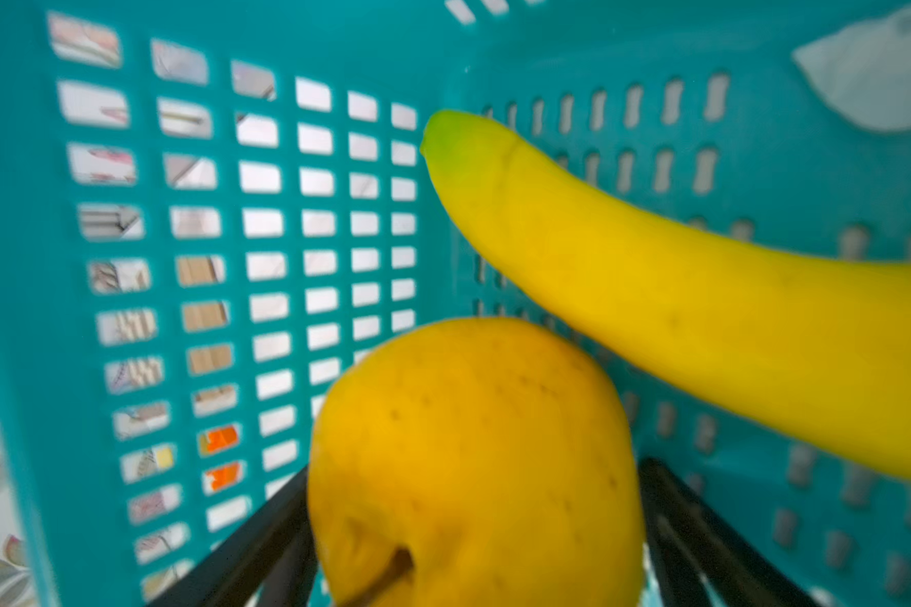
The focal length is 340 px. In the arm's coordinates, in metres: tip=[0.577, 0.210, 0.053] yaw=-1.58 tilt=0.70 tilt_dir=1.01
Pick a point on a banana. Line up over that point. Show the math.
Banana: at (836, 351)
Spot straight below the gripper: (476, 479)
Offset right in the image ≈ 0.066 m
Offset up in the image ≈ 0.047 m
Image right, in the arm's axes = (cos(yaw), sin(yaw)) = (cos(-1.58), sin(-1.58)) = (-0.009, -1.000)
Image up, in the arm's axes = (-sin(yaw), cos(yaw)) = (1.000, -0.009)
Move = offset right * image right + offset up * image up = 0.066 * (-0.009, -1.000) + 0.047 * (1.000, -0.009) = (0.046, -0.066) m
Target = tip + move = (0.577, 0.210) + (0.046, -0.066) = (0.623, 0.144) m
Distance to move = sqrt(0.046^2 + (-0.066)^2) = 0.080 m
Lined up before the move (within 0.02 m)? 0.080 >= 0.02, so no
